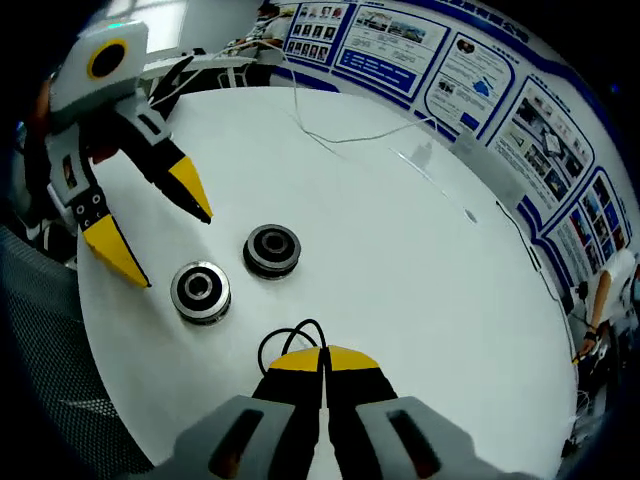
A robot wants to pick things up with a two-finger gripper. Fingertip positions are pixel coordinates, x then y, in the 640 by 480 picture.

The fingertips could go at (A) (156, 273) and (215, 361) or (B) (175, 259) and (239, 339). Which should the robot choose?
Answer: B

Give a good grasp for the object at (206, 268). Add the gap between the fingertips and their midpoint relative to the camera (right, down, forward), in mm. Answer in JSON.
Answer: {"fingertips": [[164, 314], [240, 279]], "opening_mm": 64, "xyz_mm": [-85, 35, 127]}

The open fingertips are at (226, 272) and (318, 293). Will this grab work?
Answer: No

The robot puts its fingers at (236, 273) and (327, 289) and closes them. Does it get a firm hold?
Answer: No

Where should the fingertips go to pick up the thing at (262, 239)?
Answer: [[231, 245], [309, 264]]

